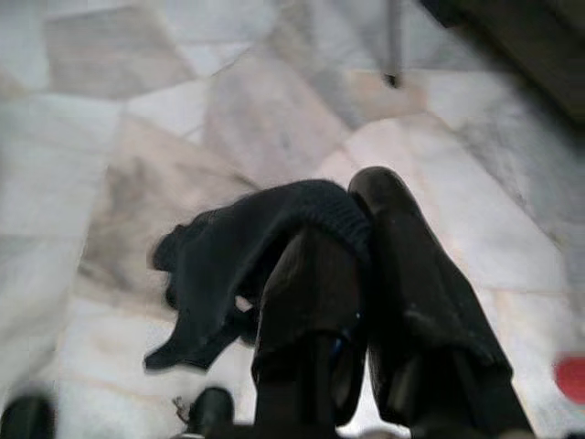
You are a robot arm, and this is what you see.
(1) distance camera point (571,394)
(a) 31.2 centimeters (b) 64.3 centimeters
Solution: b
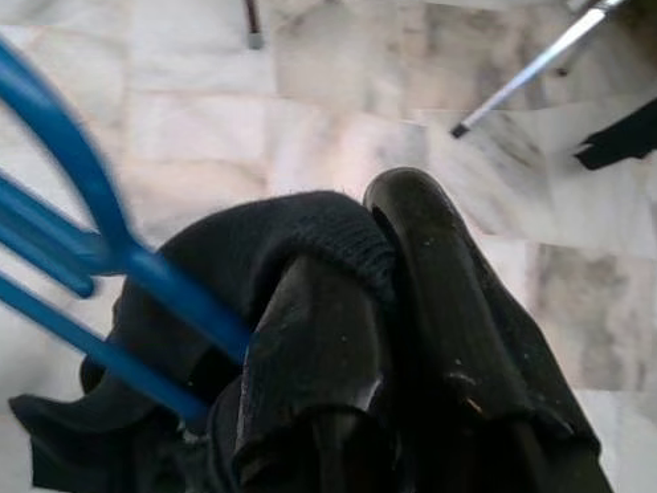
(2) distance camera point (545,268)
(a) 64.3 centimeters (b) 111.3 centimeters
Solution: b
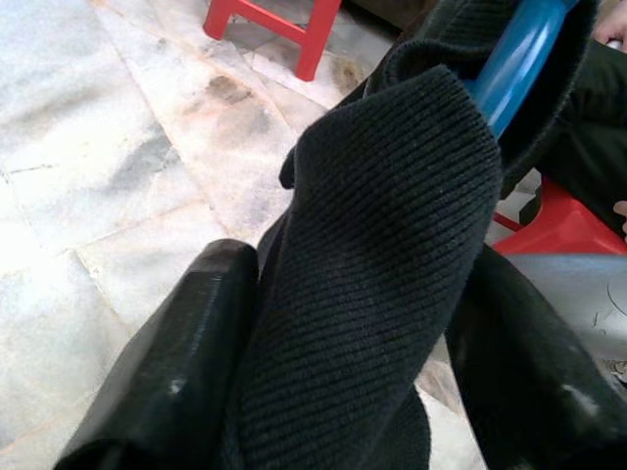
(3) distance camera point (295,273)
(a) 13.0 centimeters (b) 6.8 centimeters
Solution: b
